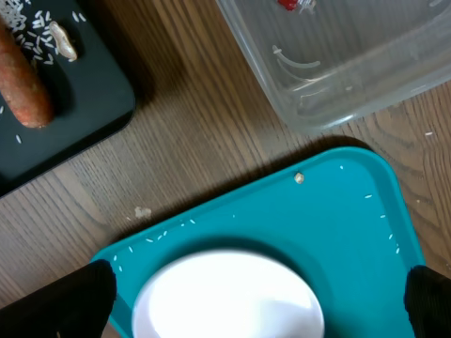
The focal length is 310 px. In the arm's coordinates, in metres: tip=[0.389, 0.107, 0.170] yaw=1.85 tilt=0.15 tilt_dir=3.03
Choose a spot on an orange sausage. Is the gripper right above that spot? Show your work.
Orange sausage: pixel (19, 84)
Going straight down, the gripper lands at: (250, 144)
Error right in the image ≈ -0.164 m
Error up in the image ≈ 0.052 m
Image right, in the arm's axes = (cos(yaw), sin(yaw)) = (cos(1.85), sin(1.85)) = (-0.276, 0.961)
Image up, in the arm's axes = (-sin(yaw), cos(yaw)) = (-0.961, -0.276)
Move = error right * image right + error up * image up = -0.164 * (-0.276, 0.961) + 0.052 * (-0.961, -0.276) = (-0.005, -0.172) m
Goal = tip + move = (0.389, 0.107) + (-0.005, -0.172) = (0.384, -0.065) m
Distance to move = sqrt((-0.005)^2 + (-0.172)^2) = 0.172 m
Lined up (within 0.02 m)? 0.172 >= 0.02, so no
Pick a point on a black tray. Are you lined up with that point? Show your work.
Black tray: pixel (87, 84)
Going straight down, the gripper lands at: (250, 144)
Error right in the image ≈ -0.127 m
Error up in the image ≈ 0.050 m
Image right, in the arm's axes = (cos(yaw), sin(yaw)) = (cos(1.85), sin(1.85)) = (-0.276, 0.961)
Image up, in the arm's axes = (-sin(yaw), cos(yaw)) = (-0.961, -0.276)
Move = error right * image right + error up * image up = -0.127 * (-0.276, 0.961) + 0.050 * (-0.961, -0.276) = (-0.013, -0.136) m
Goal = tip + move = (0.389, 0.107) + (-0.013, -0.136) = (0.376, -0.029) m
Distance to move = sqrt((-0.013)^2 + (-0.136)^2) = 0.137 m
Lined up (within 0.02 m)? 0.137 >= 0.02, so no
